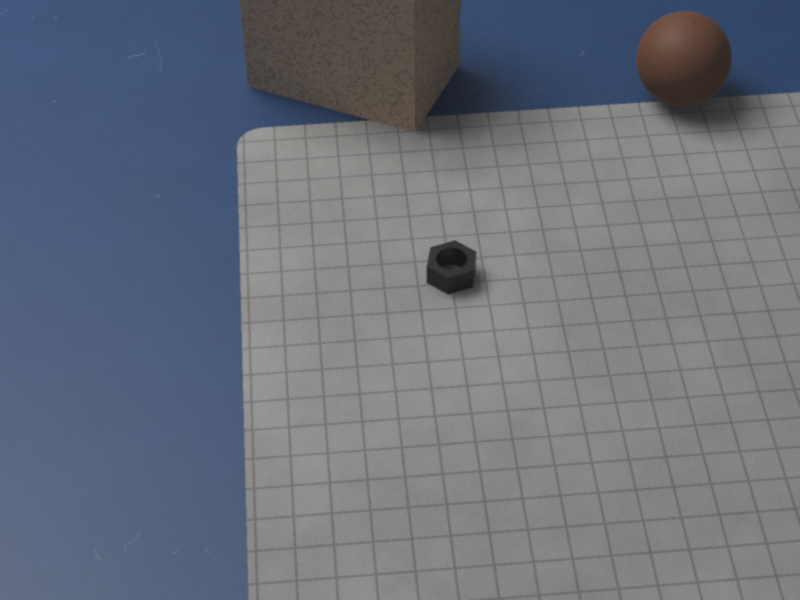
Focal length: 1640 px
If you stretched a string from the nut at (x=451, y=257) straight to the ball at (x=684, y=58), how long would it be? Roughly is fine. Say it as you would aloud.
Six inches.
If you stretched a string from the point at (x=417, y=62) straight to the point at (x=312, y=413), how long would it be? Roughly is fine. Say it as you would aloud.
Seven inches.
If you stretched a string from the point at (x=558, y=556) straight to the point at (x=420, y=481), how long would it be? Roughly is fine. Say it as you would aloud.
Two inches.
If you stretched a string from the point at (x=547, y=97) straight to the point at (x=25, y=279), how long would it be? Roughly is fine. Say it as you would aloud.
Ten inches.
Which has the larger depth value, the point at (x=558, y=556) or the nut at (x=451, y=257)?
The nut at (x=451, y=257).
i need the depth for the ball at (x=684, y=58)
Roughly is fine. Say it as you would aloud.
Twenty-eight inches.
i need the depth for the point at (x=312, y=413)
Roughly is fine. Say it as you would aloud.
Twenty-five inches.
